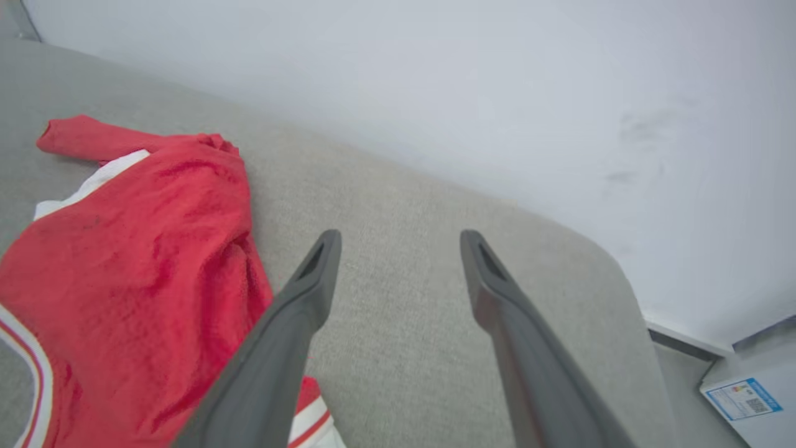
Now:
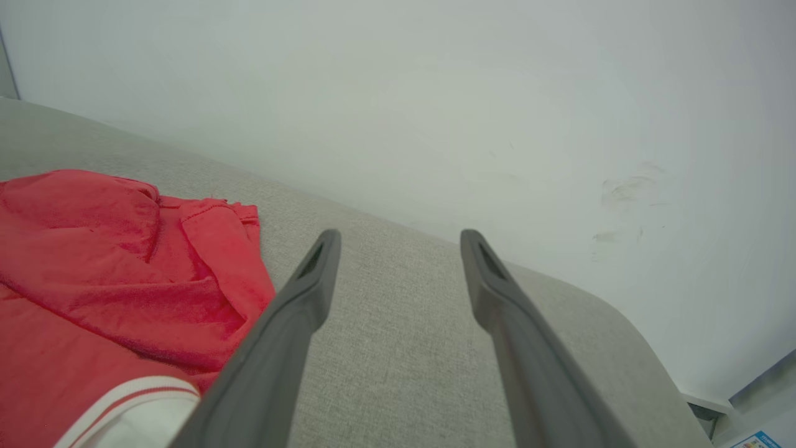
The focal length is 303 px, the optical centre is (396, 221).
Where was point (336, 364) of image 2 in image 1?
hidden
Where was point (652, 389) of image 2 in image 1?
[610, 335]
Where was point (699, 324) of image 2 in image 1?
[711, 271]
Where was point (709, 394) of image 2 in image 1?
[711, 337]
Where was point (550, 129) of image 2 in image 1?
[563, 53]
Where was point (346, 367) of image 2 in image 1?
hidden
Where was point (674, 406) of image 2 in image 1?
[629, 353]
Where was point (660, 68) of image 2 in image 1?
out of view
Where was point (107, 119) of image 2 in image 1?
[115, 57]
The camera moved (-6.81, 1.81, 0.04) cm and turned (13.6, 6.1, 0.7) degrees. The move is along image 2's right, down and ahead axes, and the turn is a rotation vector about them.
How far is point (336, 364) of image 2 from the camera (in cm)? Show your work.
Same point in image 1: hidden, so can't triangulate
Depth ≈ 21.8 cm
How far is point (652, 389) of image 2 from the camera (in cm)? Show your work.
Same point in image 1: (610, 335)
Lens distortion: too large to triangulate
Depth ≈ 29.6 cm
